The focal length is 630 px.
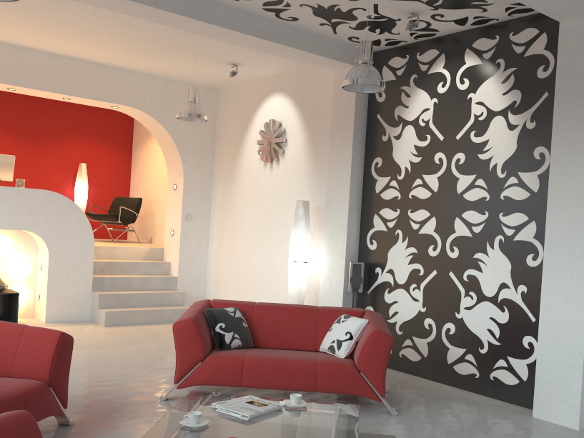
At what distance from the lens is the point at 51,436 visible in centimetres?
415

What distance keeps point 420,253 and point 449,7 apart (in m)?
2.40

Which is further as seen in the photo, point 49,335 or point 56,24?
point 56,24

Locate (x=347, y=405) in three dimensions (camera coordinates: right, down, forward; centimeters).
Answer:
(37, 125, 422)

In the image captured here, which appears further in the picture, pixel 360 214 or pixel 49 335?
pixel 360 214

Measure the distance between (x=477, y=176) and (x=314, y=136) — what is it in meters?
2.52

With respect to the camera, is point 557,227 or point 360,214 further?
point 360,214

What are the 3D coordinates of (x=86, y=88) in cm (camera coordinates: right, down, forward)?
(-275, -175, 861)

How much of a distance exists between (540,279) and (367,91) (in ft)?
7.36

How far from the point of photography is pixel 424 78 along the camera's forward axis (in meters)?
6.63

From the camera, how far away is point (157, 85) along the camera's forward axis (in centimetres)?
924

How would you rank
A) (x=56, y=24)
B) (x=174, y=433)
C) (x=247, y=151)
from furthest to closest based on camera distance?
(x=247, y=151), (x=56, y=24), (x=174, y=433)

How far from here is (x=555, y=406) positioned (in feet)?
16.7

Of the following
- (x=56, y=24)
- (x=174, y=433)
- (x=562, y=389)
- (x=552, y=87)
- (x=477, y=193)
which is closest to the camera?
(x=174, y=433)

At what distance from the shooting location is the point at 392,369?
6.75m

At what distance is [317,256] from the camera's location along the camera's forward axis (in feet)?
25.6

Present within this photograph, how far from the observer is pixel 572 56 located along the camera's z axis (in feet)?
16.9

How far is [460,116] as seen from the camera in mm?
6240

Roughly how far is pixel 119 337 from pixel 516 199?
4.81 meters

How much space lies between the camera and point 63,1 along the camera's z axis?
6.22 metres

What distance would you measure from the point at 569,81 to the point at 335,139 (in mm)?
2825

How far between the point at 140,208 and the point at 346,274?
17.2 feet

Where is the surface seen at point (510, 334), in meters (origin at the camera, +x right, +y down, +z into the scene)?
(1.98, 1.05, 5.66)
